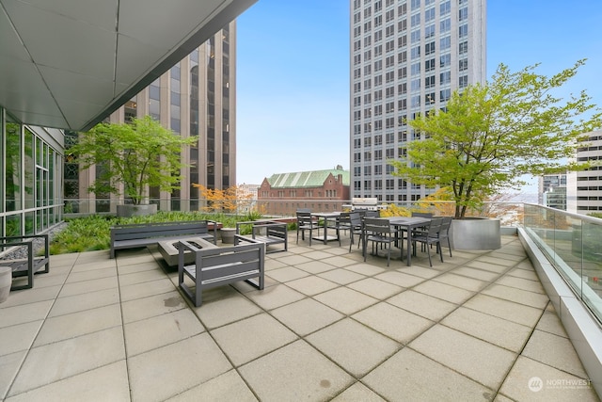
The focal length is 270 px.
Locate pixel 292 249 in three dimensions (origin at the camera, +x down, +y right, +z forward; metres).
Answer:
(1.36, -0.25, 7.53)

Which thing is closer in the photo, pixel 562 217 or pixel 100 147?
pixel 562 217

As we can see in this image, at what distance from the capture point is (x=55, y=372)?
2.32 m

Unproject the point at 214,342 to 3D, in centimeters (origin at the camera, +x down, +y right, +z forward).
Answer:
(147, -90, 277)

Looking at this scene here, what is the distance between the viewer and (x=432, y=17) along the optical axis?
56.9 meters

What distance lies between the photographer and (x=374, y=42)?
216ft

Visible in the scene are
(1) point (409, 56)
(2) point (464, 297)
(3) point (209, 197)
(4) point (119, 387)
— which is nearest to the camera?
(4) point (119, 387)

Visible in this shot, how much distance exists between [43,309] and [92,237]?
17.6 ft

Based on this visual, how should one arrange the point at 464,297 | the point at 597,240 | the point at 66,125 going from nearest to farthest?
the point at 597,240
the point at 464,297
the point at 66,125

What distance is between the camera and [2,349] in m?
2.65

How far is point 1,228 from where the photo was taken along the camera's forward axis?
6.95 m

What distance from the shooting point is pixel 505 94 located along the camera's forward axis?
7.33m

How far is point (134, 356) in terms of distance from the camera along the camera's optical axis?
2.54 metres

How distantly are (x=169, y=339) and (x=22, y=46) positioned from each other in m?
5.09

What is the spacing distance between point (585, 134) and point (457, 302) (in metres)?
6.78

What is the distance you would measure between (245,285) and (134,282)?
6.51 feet

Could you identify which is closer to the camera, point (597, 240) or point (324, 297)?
point (597, 240)

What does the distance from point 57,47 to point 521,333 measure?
761 cm

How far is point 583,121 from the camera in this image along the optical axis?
657cm

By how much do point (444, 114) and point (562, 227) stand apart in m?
4.62

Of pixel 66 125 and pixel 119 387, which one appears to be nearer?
pixel 119 387

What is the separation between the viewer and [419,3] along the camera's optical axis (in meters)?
58.7

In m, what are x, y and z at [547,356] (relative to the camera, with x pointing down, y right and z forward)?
(1.48, 2.35, 2.53)
